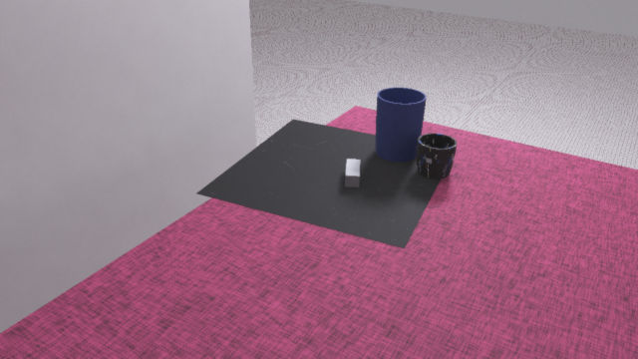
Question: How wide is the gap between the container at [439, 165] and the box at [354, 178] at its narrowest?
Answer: about 10.9 cm

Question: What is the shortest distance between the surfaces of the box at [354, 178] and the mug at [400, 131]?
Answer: about 7.1 cm

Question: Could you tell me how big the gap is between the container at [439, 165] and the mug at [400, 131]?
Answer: about 2.0 cm

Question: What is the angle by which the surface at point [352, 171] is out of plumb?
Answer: about 89 deg

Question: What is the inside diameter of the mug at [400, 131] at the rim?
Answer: about 8.9 cm

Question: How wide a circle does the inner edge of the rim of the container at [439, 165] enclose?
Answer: about 6.6 cm

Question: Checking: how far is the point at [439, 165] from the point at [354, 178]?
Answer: about 16.2 cm

